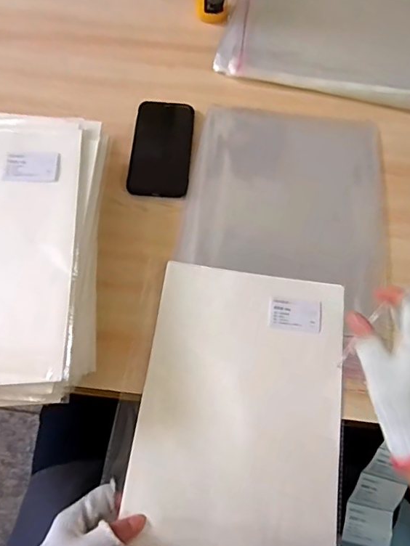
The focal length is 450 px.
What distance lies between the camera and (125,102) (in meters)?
0.68

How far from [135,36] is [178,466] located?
65.2 cm

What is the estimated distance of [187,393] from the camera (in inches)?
19.18

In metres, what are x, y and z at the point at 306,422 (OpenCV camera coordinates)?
(0.109, 0.161, 0.477)

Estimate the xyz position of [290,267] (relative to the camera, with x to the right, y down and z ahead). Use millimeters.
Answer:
(110, -7, 573)

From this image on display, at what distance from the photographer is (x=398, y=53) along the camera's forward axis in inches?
28.04

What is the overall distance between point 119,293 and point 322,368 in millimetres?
249

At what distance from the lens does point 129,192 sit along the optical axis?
59.9 centimetres

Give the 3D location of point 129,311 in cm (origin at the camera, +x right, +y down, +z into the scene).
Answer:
(-8.7, 4.4, 52.6)

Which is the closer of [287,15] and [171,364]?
[171,364]

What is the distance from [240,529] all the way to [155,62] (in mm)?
650

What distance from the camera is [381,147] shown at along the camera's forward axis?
644 millimetres

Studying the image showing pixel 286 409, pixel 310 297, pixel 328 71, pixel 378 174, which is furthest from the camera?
pixel 328 71

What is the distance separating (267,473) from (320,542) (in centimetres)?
7.9

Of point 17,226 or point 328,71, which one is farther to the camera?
point 328,71

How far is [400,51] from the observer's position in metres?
0.71

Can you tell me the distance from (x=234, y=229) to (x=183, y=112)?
197 millimetres

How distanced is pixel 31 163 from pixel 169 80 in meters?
0.28

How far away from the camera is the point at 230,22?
2.451 feet

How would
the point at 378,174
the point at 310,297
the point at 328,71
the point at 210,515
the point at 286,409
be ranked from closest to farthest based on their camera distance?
the point at 210,515
the point at 286,409
the point at 310,297
the point at 378,174
the point at 328,71

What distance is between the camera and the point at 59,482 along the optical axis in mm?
552

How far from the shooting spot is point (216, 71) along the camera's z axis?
2.313 feet

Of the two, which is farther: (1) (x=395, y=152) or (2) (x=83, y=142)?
(1) (x=395, y=152)
